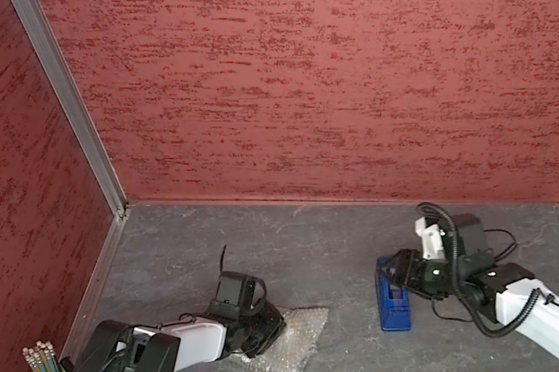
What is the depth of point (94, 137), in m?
1.092
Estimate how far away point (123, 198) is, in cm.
125.7
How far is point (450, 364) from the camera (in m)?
0.963
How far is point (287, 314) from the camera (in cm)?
100.0
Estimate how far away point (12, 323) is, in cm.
85.6
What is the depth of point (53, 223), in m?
0.986
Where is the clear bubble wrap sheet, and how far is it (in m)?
(287, 356), 0.913 m
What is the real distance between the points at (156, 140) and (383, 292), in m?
0.633
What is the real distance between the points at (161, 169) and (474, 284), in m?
0.846
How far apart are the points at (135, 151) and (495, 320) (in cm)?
91.2
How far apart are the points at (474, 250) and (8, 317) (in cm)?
80.1
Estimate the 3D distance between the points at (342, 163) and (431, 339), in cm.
47.0
